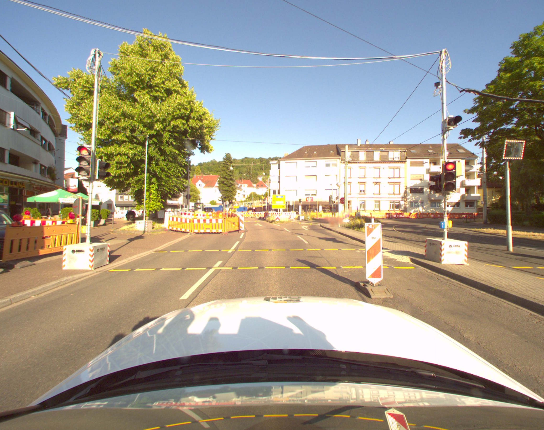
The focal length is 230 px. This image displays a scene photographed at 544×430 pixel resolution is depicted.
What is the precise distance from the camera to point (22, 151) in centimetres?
1901

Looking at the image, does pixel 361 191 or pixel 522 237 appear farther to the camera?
pixel 361 191

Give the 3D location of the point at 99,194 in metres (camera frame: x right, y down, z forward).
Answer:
(-46.78, -5.57, 64.32)

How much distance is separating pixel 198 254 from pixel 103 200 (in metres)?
70.0

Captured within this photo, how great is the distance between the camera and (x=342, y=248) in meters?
9.05

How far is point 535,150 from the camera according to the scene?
1233 cm

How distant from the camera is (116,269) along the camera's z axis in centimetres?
644

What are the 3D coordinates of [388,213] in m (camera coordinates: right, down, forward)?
(20.62, -0.26, 40.23)

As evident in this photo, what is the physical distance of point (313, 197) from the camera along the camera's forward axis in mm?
48131

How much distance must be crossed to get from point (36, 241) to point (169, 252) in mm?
3688

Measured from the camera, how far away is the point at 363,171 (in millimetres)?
46636

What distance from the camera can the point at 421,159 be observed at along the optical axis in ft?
149

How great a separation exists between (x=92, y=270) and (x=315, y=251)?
6.64 m

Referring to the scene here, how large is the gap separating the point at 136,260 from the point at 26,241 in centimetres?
289

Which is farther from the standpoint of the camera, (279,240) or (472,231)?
(472,231)

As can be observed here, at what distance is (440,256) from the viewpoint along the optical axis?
6.20 metres

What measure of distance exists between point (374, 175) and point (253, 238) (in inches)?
1630

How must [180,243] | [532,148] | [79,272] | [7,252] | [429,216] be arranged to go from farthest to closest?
[429,216] → [532,148] → [180,243] → [7,252] → [79,272]

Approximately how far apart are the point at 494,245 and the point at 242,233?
44.5ft

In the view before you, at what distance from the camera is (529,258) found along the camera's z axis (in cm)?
758

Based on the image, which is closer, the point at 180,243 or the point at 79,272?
the point at 79,272

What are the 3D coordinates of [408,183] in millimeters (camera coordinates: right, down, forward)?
(27676, -6262, 45663)

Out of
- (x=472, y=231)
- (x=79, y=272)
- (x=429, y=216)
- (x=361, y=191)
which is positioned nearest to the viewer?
(x=79, y=272)
